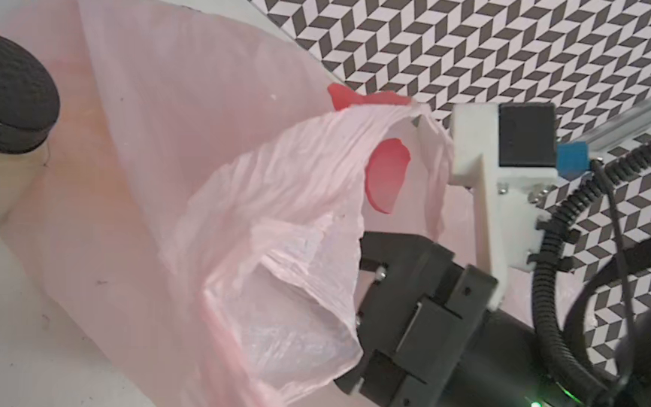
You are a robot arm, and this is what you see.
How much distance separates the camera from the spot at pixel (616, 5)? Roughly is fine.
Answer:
~28 inches
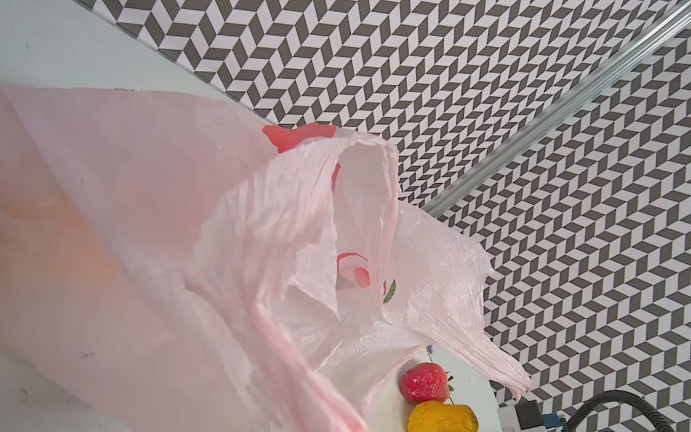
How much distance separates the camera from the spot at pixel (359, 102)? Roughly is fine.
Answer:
~28 inches
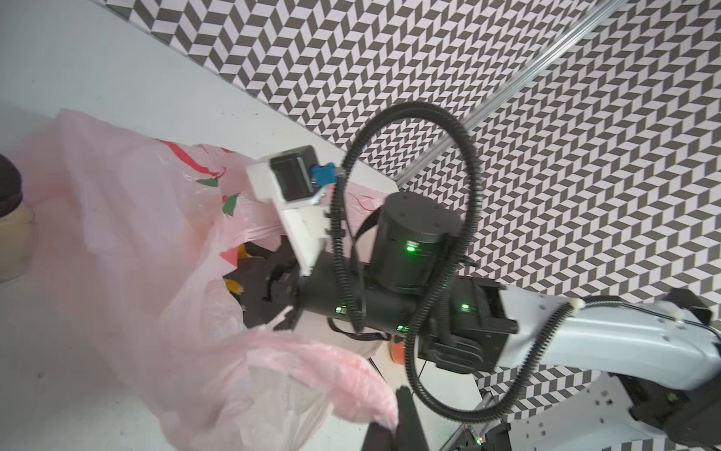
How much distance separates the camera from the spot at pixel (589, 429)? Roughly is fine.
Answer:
~12 inches
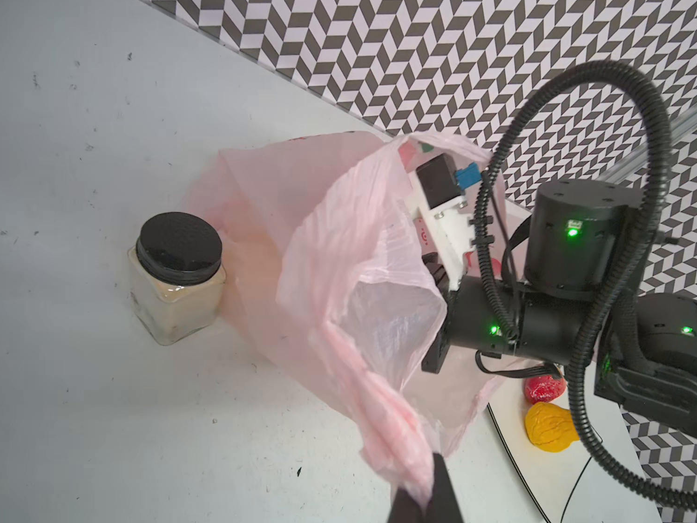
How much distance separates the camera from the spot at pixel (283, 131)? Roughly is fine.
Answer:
~19 inches
